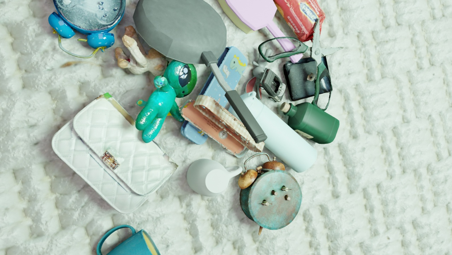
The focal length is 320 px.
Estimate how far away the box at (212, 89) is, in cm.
64.5
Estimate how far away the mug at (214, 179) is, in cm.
62.5
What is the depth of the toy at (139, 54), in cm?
59.5
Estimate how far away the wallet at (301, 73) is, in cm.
73.6
